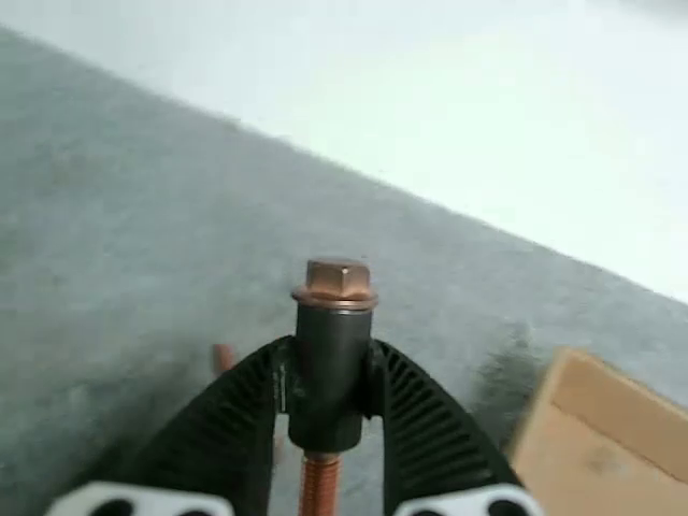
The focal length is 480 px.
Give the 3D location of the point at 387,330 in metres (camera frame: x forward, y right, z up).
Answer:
(0.302, 0.019, -0.045)

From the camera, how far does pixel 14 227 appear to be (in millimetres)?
287

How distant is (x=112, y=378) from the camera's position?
224 mm

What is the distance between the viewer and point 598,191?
0.41 metres

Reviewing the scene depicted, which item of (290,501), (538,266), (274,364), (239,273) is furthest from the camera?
(538,266)

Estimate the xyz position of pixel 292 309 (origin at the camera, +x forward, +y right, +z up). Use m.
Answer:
(0.295, -0.039, -0.031)

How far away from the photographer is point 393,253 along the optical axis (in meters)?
0.38

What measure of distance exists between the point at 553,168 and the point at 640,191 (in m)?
0.07

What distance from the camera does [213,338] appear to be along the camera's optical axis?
0.852ft

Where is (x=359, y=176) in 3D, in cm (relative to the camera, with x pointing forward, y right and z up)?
(46.5, 0.2, 7.9)

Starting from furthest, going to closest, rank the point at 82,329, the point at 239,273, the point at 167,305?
1. the point at 239,273
2. the point at 167,305
3. the point at 82,329

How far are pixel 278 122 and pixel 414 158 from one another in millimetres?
138

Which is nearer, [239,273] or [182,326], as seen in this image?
[182,326]

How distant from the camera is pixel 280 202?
39.0cm

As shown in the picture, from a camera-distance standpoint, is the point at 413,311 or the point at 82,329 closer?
the point at 82,329

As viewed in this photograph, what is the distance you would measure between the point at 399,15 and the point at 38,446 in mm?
378

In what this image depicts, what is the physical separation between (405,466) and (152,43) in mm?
506

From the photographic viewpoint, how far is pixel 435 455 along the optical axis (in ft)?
0.29

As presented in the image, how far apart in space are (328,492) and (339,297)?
0.05 meters

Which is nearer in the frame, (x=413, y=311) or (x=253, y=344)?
(x=253, y=344)

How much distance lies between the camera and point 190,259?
30.6cm

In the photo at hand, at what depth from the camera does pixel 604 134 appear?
1.289 ft
